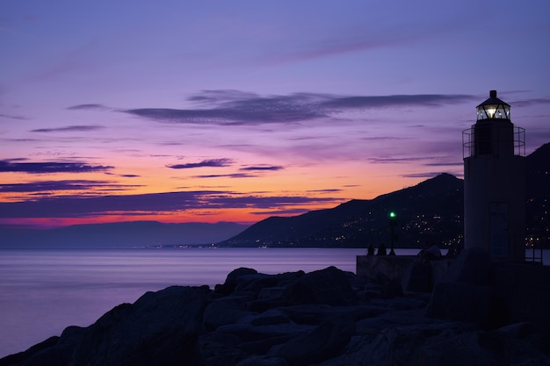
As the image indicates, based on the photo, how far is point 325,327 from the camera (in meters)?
9.59

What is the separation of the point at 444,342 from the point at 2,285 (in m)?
62.0

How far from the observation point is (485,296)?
12.4 metres

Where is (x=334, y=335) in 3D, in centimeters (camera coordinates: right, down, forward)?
(81, 209, 940)

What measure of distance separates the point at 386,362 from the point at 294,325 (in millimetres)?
5589

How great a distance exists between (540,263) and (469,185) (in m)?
3.46

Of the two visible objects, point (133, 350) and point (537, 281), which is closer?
point (133, 350)

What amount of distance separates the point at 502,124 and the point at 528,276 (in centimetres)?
787

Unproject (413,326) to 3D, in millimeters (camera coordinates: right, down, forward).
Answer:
(2094, 2180, 10383)

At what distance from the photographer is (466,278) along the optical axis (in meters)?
13.7

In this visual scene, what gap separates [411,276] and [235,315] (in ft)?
19.8

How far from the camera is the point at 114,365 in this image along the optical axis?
767 centimetres

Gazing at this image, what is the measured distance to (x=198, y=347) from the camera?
330 inches

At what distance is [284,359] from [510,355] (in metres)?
3.02

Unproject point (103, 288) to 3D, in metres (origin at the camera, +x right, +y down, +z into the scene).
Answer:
(-14.50, 8.90, 57.94)

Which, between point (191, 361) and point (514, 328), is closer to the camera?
point (191, 361)

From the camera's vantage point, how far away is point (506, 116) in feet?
63.9

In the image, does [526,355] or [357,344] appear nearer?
[526,355]

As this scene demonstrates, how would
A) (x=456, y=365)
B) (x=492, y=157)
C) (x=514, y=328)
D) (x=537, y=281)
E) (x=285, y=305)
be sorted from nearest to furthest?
(x=456, y=365), (x=514, y=328), (x=537, y=281), (x=285, y=305), (x=492, y=157)

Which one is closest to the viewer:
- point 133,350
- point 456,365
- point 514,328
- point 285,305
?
point 456,365

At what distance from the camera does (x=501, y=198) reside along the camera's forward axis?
60.4ft

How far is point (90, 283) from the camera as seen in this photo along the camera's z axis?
64.9 meters

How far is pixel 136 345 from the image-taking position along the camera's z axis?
7.73 m
